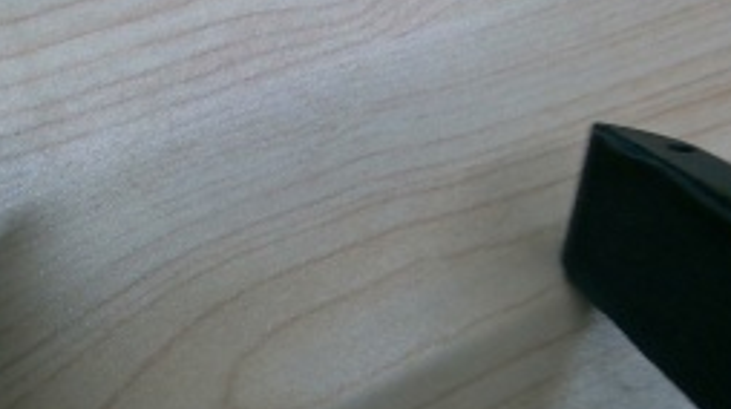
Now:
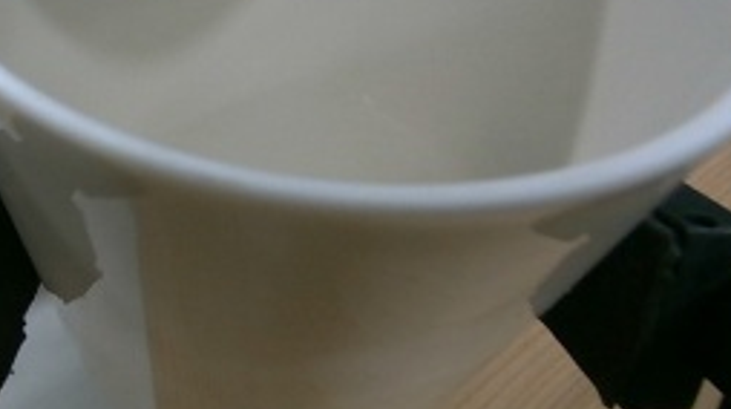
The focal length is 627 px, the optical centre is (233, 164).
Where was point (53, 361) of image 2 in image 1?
out of view
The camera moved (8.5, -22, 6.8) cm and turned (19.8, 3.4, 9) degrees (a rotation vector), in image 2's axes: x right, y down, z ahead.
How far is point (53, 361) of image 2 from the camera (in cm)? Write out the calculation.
Same point in image 1: out of view, so can't triangulate
Estimated depth ~ 19.1 cm
